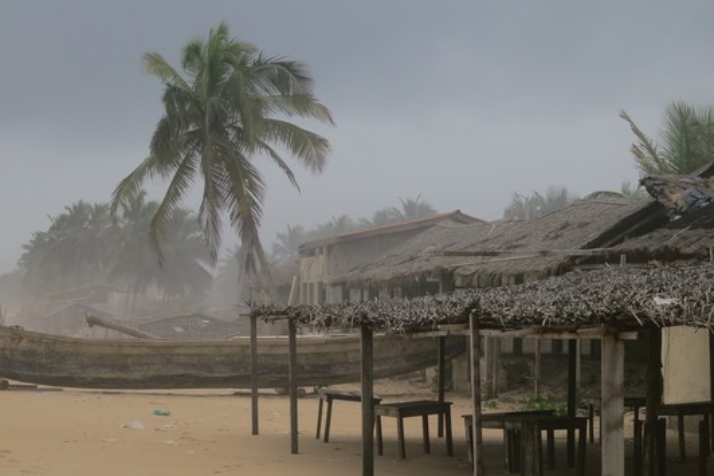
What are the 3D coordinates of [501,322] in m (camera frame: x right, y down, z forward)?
(1.29, 0.75, 9.69)

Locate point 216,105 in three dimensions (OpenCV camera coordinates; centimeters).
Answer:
(-381, -360, 2992)

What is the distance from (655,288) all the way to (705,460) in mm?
2566

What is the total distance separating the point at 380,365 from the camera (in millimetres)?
22991

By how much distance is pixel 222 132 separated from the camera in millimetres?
30532

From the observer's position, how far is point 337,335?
2419cm

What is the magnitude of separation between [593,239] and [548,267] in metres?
0.95

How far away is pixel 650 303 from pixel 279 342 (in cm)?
1501

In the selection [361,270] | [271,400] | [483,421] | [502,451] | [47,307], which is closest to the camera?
[483,421]

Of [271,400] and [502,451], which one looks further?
[271,400]

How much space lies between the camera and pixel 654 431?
9.75m

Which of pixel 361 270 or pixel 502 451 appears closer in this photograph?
pixel 502 451

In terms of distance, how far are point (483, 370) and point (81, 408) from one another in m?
8.37

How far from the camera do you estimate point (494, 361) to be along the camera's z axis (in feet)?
70.6

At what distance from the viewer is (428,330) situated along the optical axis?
1143 cm

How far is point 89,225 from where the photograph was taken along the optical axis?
73954 millimetres

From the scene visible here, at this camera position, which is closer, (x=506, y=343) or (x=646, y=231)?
(x=646, y=231)

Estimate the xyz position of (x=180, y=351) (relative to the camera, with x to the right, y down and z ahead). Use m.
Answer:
(-3.69, 2.39, 22.88)

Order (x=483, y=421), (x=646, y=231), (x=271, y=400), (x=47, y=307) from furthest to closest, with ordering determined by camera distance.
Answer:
1. (x=47, y=307)
2. (x=271, y=400)
3. (x=646, y=231)
4. (x=483, y=421)

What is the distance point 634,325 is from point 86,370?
55.6 feet

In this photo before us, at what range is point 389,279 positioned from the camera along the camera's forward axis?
2533 centimetres

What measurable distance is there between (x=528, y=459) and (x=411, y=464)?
11.7ft

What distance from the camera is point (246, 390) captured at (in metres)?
25.1
